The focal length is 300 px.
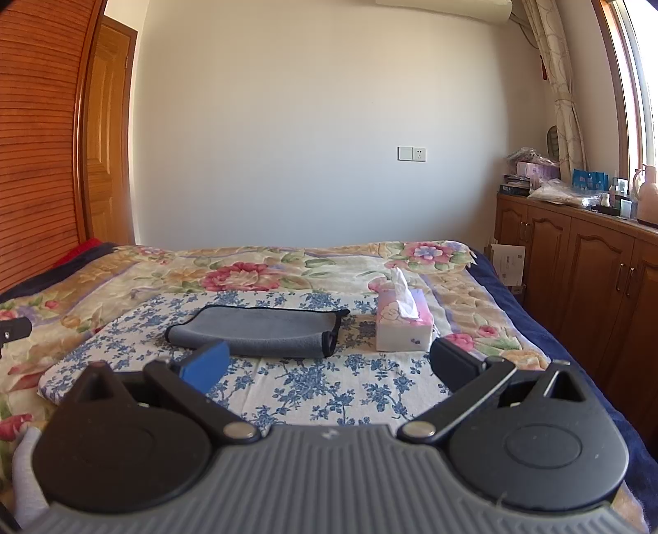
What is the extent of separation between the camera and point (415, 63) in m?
1.494

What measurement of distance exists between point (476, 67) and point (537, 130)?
22.58 inches

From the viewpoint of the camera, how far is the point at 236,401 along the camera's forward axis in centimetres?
35.3

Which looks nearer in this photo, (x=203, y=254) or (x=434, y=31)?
(x=203, y=254)

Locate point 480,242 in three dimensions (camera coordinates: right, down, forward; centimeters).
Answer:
(96.8, -16.9, 179.6)

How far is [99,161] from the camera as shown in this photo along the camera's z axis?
143.0 cm

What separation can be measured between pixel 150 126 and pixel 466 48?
2.171 m

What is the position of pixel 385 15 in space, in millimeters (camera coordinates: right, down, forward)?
(343, -1595, 1393)

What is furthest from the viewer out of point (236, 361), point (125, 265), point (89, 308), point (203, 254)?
point (203, 254)

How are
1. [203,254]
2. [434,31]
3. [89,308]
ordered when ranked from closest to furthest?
[89,308]
[203,254]
[434,31]

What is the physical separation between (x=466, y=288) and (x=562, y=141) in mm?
1243

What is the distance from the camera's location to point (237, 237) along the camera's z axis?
74.60 inches

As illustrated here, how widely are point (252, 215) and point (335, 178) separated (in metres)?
0.558

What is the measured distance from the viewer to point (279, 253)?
3.577ft

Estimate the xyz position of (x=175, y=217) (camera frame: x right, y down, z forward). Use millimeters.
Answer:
(-1061, -351, 1876)

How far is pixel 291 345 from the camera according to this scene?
0.446 meters

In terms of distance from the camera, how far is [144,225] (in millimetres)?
1903

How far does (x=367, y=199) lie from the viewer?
1.777 meters

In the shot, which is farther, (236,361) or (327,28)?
(327,28)

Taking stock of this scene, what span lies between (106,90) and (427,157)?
214.3 centimetres

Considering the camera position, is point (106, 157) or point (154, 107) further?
point (154, 107)

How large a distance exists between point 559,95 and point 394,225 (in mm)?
1315

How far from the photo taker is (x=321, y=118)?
1645 millimetres
